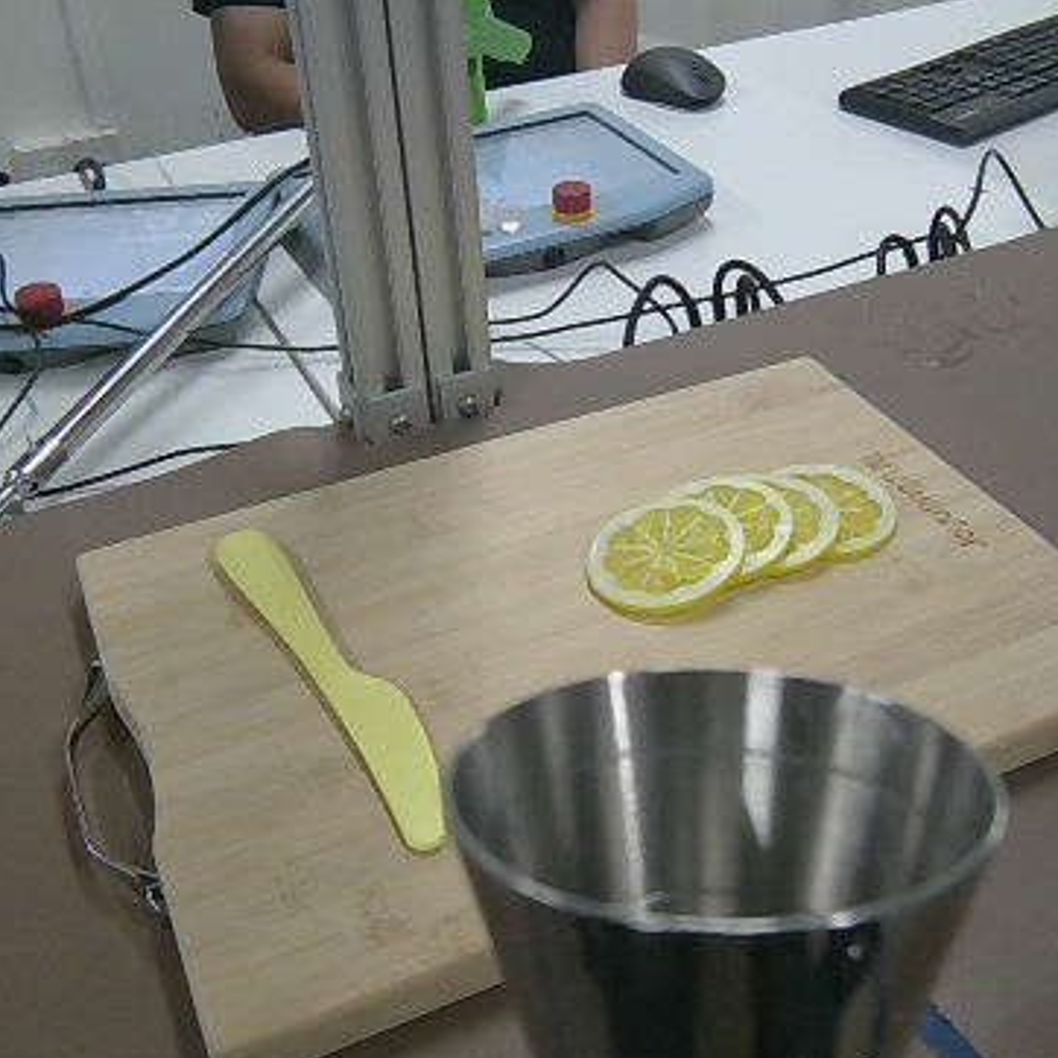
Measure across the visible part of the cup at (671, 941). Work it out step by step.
True span ≈ 3.8 cm
Endpoints: (492, 941), (948, 941)
Apparent span = 948 - 492 = 456 px
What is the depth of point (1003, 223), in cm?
102.7
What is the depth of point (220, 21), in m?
1.542
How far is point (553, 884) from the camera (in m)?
0.140
